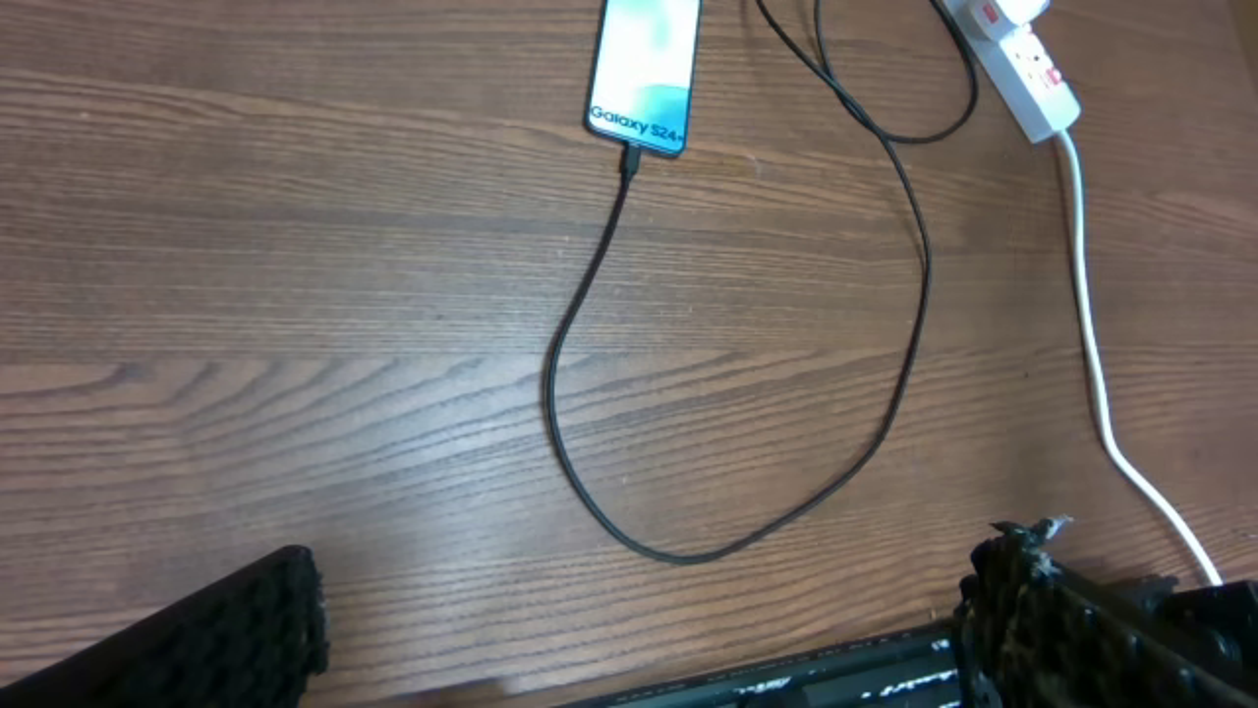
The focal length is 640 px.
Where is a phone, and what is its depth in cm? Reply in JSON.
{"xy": [649, 38], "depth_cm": 47.4}
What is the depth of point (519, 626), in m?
0.365
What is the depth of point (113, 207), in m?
0.339
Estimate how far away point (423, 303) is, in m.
0.384
